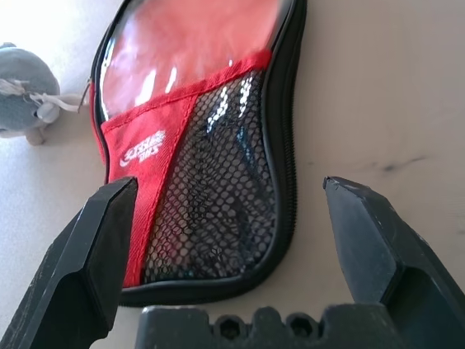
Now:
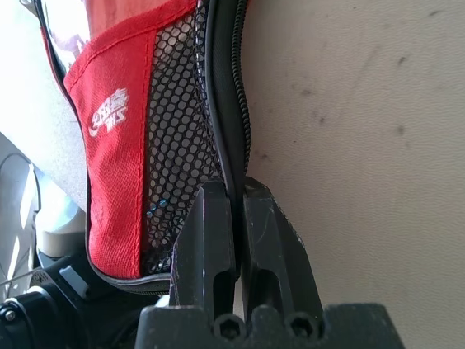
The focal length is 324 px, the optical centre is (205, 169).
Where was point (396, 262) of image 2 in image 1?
out of view
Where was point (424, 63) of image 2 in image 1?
out of view
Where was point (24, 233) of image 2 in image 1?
out of view
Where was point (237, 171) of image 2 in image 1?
moved
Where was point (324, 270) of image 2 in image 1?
out of view
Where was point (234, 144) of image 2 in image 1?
moved
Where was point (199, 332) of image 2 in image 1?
on the gripper
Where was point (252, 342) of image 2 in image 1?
on the gripper
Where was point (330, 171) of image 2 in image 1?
out of view
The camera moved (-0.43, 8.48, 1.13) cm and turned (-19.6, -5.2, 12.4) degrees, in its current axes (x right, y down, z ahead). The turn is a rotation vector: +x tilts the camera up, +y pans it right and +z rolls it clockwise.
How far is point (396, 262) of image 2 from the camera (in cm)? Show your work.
Same point in image 1: out of view, so can't triangulate
Depth by eye ≈ 12.5 cm
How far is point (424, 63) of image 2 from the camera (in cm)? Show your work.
Same point in image 1: out of view, so can't triangulate
Depth by eye ≈ 12.5 cm
